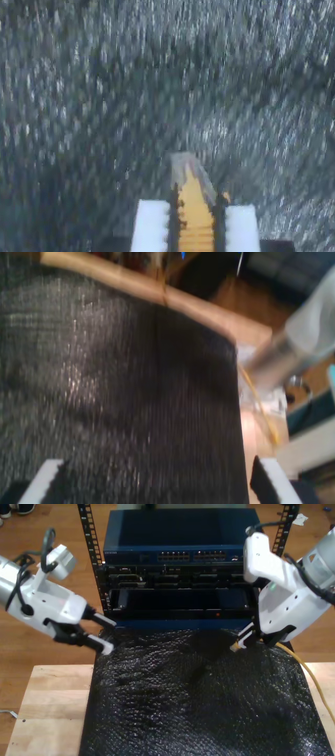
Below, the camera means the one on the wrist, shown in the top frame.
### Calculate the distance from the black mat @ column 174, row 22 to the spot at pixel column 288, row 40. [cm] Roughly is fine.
8 centimetres

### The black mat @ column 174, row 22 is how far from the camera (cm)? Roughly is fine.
40 centimetres

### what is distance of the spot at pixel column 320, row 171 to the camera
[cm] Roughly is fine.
40 centimetres

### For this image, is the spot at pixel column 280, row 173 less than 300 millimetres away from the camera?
no

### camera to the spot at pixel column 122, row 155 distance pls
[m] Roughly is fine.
0.40 metres

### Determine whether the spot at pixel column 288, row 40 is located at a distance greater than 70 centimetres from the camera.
no

